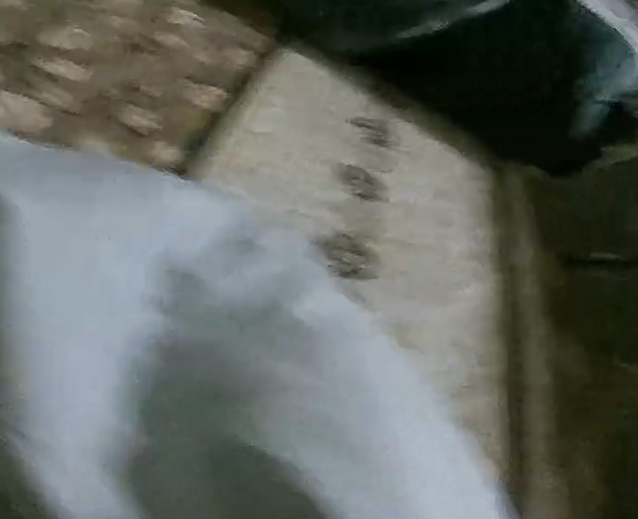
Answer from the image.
- Straight-line distance, the point at 563,512 to the point at 202,76 in cm?
= 47.5
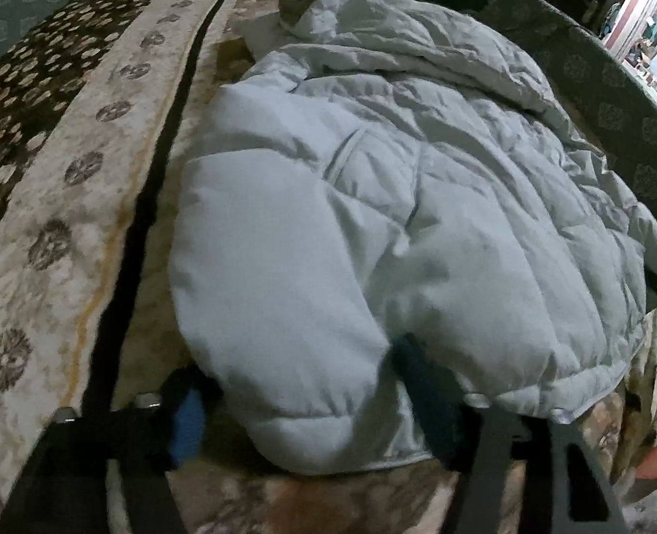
- Straight-line distance, the point at 77,98 to the point at 394,128 in cm?
= 40.9
